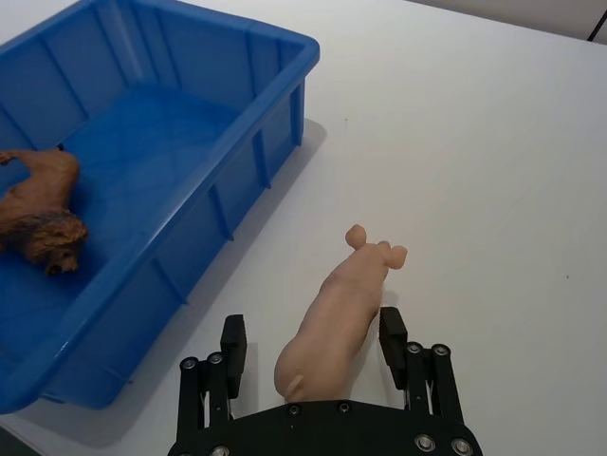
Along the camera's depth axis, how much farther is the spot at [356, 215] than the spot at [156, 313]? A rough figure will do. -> 60 millimeters.
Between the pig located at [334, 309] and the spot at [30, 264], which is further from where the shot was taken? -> The spot at [30, 264].
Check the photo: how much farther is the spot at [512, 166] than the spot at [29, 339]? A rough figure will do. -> 74 millimeters.
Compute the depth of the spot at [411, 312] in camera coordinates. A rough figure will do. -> 204 millimeters.
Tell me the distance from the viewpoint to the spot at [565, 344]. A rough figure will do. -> 193 millimeters.
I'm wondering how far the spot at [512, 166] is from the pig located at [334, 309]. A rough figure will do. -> 193 millimeters.
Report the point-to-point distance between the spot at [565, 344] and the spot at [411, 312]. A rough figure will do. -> 80 millimeters.
